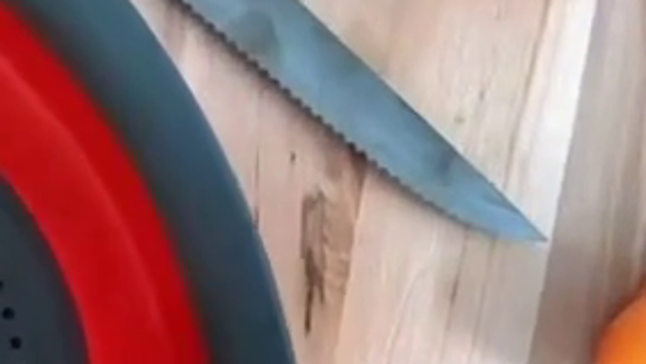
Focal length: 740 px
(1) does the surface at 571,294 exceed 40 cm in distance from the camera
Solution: No.
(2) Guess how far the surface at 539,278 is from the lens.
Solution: 18 cm.
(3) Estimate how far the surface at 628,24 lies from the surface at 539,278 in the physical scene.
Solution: 6 cm.
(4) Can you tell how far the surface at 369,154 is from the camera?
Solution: 17 cm.
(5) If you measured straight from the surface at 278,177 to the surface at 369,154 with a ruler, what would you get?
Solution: 2 cm.
